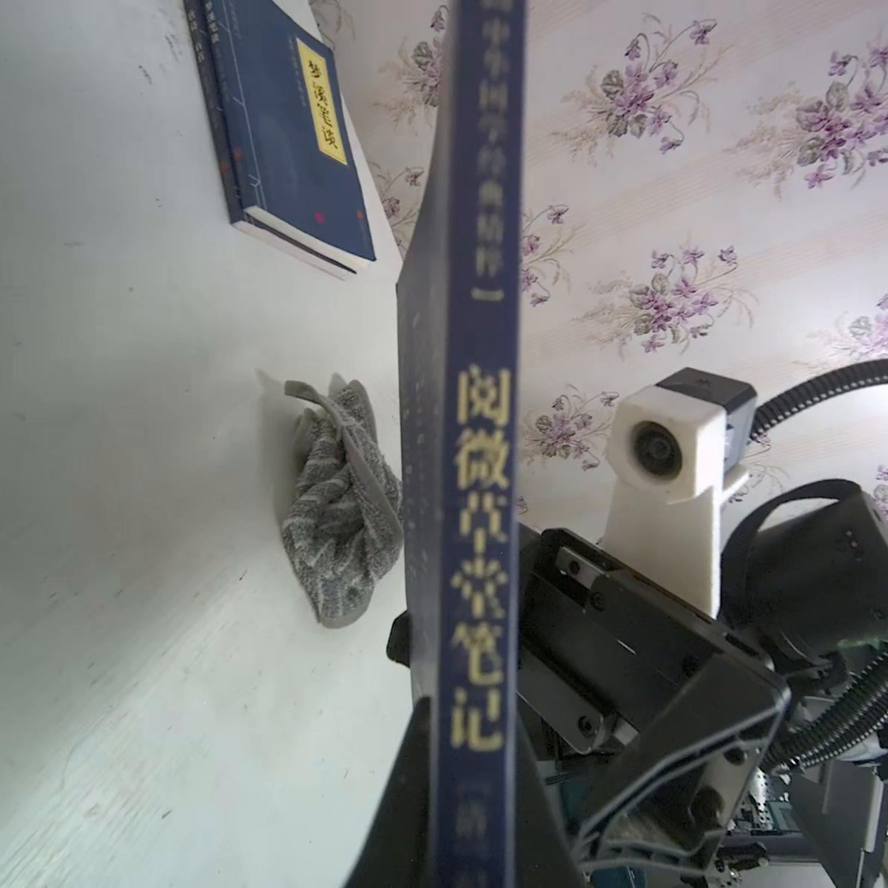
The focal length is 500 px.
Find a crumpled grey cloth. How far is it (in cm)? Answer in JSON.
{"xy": [336, 501], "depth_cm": 30.3}
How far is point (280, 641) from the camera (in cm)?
27.3
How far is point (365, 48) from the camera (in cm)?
58.5
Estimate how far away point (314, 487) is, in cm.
29.4
